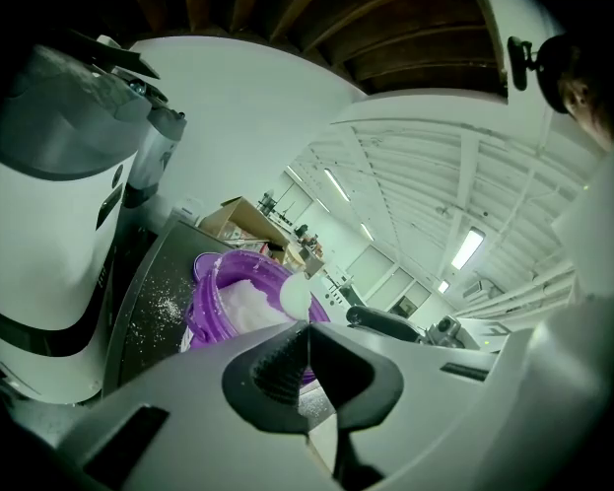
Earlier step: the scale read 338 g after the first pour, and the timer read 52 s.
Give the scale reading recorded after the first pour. The scale read 338 g after the first pour.
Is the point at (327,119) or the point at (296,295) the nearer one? the point at (296,295)
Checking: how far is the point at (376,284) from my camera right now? around 16.0 feet
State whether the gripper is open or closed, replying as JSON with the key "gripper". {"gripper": "open"}
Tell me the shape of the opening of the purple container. The opening of the purple container is round.
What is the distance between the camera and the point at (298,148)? around 4.1 feet
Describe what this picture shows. A wide-angle view from a gripper shows a purple tub of white powder on a dark surface with spilled powder, next to a cardboard box and a large white and grey machine, in a white room with ceiling lights.
